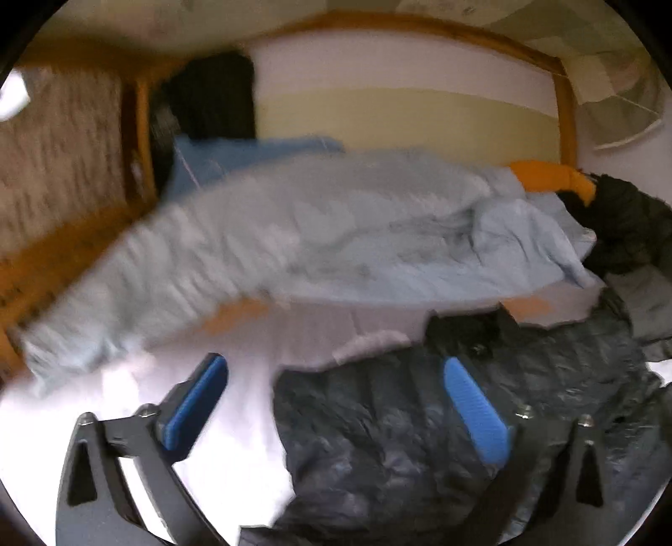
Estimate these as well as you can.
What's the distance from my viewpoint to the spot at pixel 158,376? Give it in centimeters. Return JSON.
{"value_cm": 32.0}
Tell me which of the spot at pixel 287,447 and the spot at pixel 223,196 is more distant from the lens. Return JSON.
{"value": "spot at pixel 223,196"}
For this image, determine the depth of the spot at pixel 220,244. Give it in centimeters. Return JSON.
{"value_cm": 52.5}
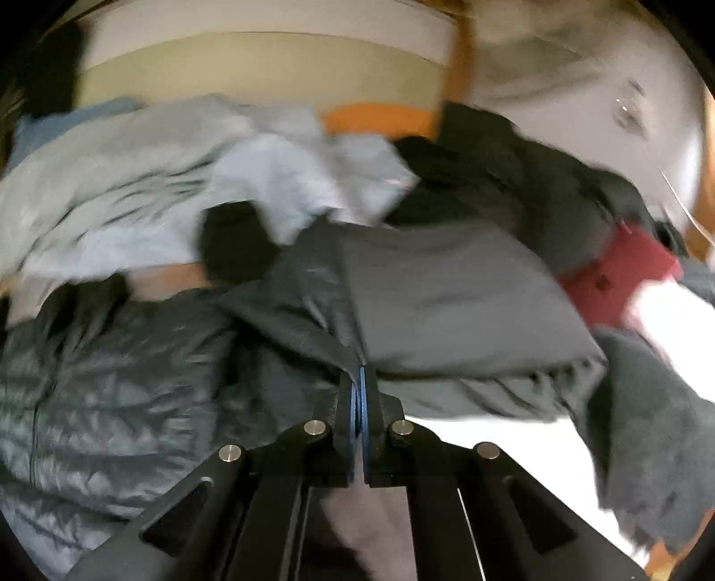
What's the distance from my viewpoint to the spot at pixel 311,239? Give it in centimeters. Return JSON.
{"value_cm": 25.7}
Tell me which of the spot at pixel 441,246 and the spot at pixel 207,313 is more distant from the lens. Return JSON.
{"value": "spot at pixel 441,246"}
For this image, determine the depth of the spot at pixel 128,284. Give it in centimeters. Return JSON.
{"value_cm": 26.3}
